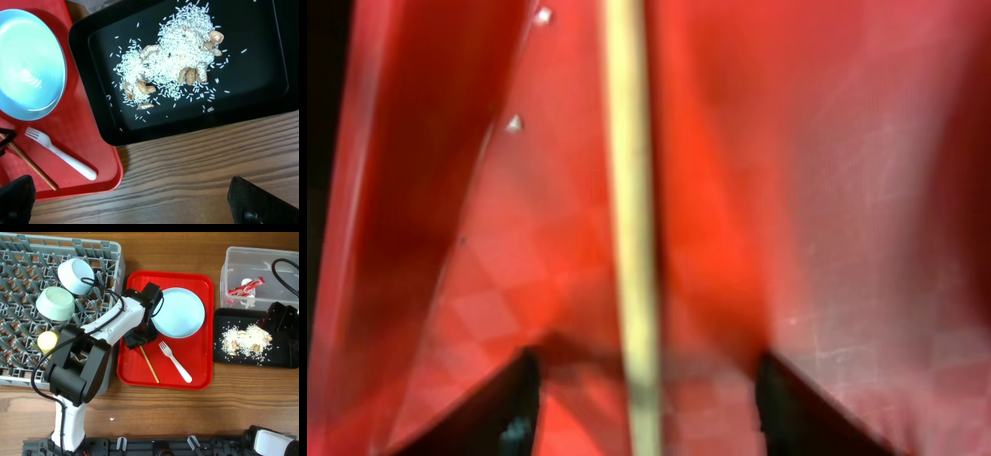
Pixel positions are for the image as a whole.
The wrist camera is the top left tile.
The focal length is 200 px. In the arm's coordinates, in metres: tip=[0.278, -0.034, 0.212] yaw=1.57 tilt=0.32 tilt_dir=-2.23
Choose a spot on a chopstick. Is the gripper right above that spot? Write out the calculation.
Chopstick: at (28, 161)
Spot straight below the gripper: (170, 102)
Offset right in the image ≈ -0.279 m
Offset up in the image ≈ -0.137 m
Image right, in the arm's axes = (cos(yaw), sin(yaw)) = (cos(1.57), sin(1.57)) = (0.001, 1.000)
Image up, in the arm's axes = (-sin(yaw), cos(yaw)) = (-1.000, 0.001)
Move = offset right × image right + offset up × image up = -0.279 × (0.001, 1.000) + (-0.137) × (-1.000, 0.001) = (0.137, -0.279) m
New position = tip + move = (0.278, -0.034) + (0.137, -0.279) = (0.415, -0.313) m
Length of the move = √(0.137² + (-0.279)²) = 0.311 m
Lined up (within 0.02 m)? 0.311 ≥ 0.02, so no
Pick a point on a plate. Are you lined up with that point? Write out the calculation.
Plate: at (21, 62)
Spot straight below the gripper: (170, 102)
Offset right in the image ≈ -0.263 m
Offset up in the image ≈ 0.059 m
Image right, in the arm's axes = (cos(yaw), sin(yaw)) = (cos(1.57), sin(1.57)) = (0.001, 1.000)
Image up, in the arm's axes = (-sin(yaw), cos(yaw)) = (-1.000, 0.001)
Move = offset right × image right + offset up × image up = -0.263 × (0.001, 1.000) + 0.059 × (-1.000, 0.001) = (-0.059, -0.263) m
New position = tip + move = (0.278, -0.034) + (-0.059, -0.263) = (0.219, -0.297) m
Length of the move = √((-0.059)² + (-0.263)²) = 0.270 m
Lined up (within 0.02 m)? 0.270 ≥ 0.02, so no
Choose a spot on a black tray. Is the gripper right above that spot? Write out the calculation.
Black tray: at (295, 93)
Spot straight below the gripper: (170, 102)
Offset right in the image ≈ 0.152 m
Offset up in the image ≈ 0.022 m
Image right, in the arm's axes = (cos(yaw), sin(yaw)) = (cos(1.57), sin(1.57)) = (0.001, 1.000)
Image up, in the arm's axes = (-sin(yaw), cos(yaw)) = (-1.000, 0.001)
Move = offset right × image right + offset up × image up = 0.152 × (0.001, 1.000) + 0.022 × (-1.000, 0.001) = (-0.022, 0.152) m
New position = tip + move = (0.278, -0.034) + (-0.022, 0.152) = (0.256, 0.118) m
Length of the move = √((-0.022)² + 0.152²) = 0.154 m
Lined up (within 0.02 m)? 0.154 ≥ 0.02, so no
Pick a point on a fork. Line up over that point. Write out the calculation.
Fork: at (58, 152)
Spot straight below the gripper: (170, 102)
Offset right in the image ≈ -0.202 m
Offset up in the image ≈ -0.106 m
Image right, in the arm's axes = (cos(yaw), sin(yaw)) = (cos(1.57), sin(1.57)) = (0.001, 1.000)
Image up, in the arm's axes = (-sin(yaw), cos(yaw)) = (-1.000, 0.001)
Move = offset right × image right + offset up × image up = -0.202 × (0.001, 1.000) + (-0.106) × (-1.000, 0.001) = (0.106, -0.202) m
New position = tip + move = (0.278, -0.034) + (0.106, -0.202) = (0.384, -0.236) m
Length of the move = √(0.106² + (-0.202)²) = 0.228 m
Lined up before moving (within 0.02 m)? 0.228 ≥ 0.02, so no
